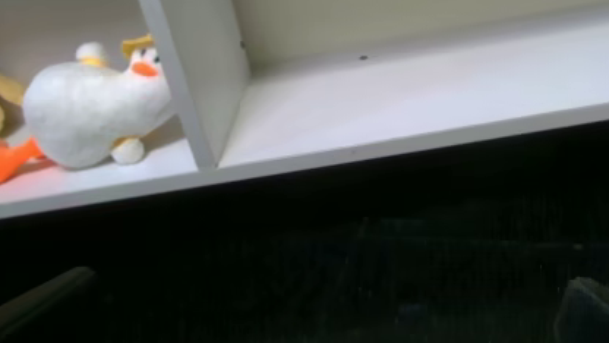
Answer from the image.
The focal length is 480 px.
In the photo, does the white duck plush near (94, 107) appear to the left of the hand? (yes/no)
yes
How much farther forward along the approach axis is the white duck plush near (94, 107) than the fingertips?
8.4 inches
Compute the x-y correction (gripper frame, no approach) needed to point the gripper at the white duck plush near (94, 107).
left 6.4 inches, then down 2.5 inches
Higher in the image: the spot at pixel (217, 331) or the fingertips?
the fingertips
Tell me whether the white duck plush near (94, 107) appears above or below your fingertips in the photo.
above
